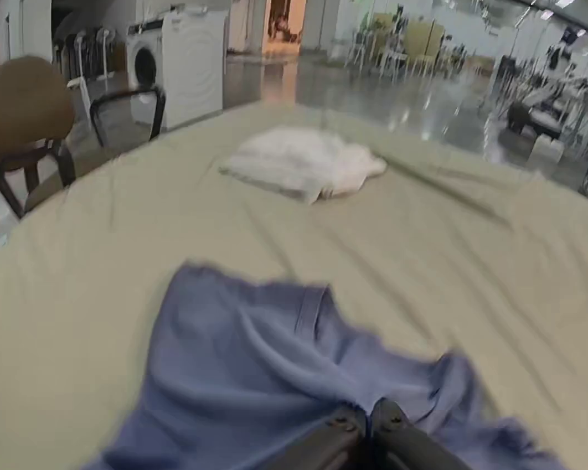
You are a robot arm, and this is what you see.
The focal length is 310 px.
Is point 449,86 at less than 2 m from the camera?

No.

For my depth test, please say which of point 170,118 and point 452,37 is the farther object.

Point 452,37.

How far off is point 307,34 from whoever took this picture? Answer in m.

5.99 m.

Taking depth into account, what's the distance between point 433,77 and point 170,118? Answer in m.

5.19 m.

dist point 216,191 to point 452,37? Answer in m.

6.74 m.

